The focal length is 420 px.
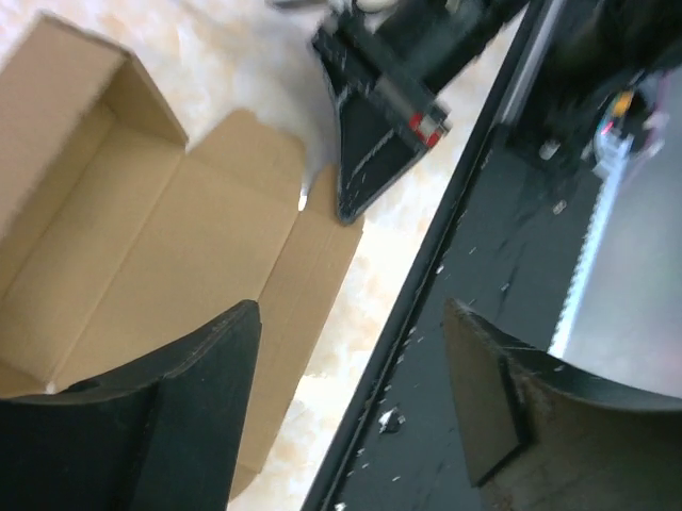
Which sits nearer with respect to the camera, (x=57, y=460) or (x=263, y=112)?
(x=57, y=460)

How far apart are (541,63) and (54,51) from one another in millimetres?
374

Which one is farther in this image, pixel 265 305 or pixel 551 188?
pixel 551 188

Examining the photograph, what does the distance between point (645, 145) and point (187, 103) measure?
0.419m

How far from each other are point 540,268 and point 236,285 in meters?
0.248

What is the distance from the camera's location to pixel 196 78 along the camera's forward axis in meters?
0.305

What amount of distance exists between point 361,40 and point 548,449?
22.4 centimetres

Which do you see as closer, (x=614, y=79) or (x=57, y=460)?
(x=57, y=460)

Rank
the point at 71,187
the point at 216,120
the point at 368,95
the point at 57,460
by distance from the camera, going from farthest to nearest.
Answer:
the point at 216,120
the point at 71,187
the point at 368,95
the point at 57,460

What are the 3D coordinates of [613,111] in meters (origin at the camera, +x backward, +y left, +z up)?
(-0.402, -0.260, 0.142)

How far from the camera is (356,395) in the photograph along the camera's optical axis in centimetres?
30.0

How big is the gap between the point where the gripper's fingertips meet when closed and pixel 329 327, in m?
0.157

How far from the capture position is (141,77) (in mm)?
210

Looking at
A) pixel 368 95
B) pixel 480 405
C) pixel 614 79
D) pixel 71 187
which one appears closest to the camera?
pixel 480 405

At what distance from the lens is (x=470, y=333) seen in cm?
11.0

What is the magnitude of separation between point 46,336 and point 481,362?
27.0 centimetres

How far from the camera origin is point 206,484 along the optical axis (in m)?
0.094

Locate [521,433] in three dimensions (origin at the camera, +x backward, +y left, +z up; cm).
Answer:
(-7.8, -3.3, -3.3)

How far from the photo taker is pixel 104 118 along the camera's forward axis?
26.6 centimetres

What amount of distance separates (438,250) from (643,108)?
0.274 meters

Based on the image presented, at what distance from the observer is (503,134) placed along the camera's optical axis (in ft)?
1.189

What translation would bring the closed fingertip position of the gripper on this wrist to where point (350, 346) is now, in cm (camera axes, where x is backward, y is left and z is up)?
(-15.5, -0.2, -4.7)

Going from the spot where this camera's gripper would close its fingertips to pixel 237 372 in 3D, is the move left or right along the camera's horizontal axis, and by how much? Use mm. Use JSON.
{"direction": "left", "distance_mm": 32}

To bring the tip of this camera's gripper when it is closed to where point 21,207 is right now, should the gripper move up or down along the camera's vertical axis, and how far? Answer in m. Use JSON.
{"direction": "up", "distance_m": 0.041}

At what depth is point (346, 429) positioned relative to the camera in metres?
0.295

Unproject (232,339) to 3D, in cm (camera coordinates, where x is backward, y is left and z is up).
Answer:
(-11.5, 3.1, -2.3)

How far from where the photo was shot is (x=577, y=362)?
346mm
